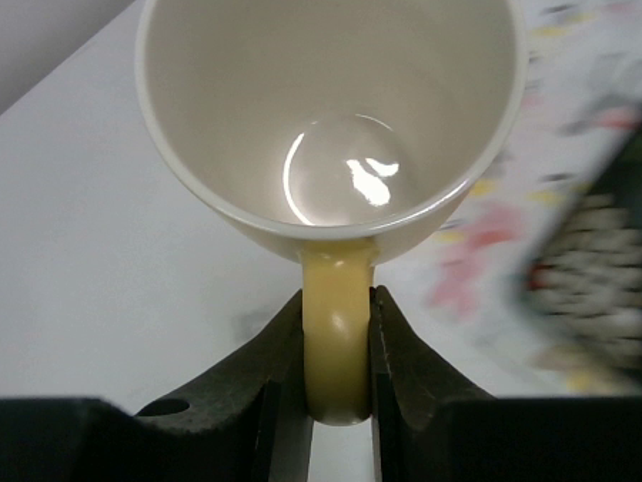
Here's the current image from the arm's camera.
Camera distance of the point at <437, 240>, in cm? Return JSON.
Answer: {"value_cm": 35}
Estimate depth: the point at <334, 4>. [cm] Return JSON.
Answer: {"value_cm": 15}
What's the distance to the yellow mug at <333, 67> from the camera position, in cm? Return JSON.
Answer: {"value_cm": 17}
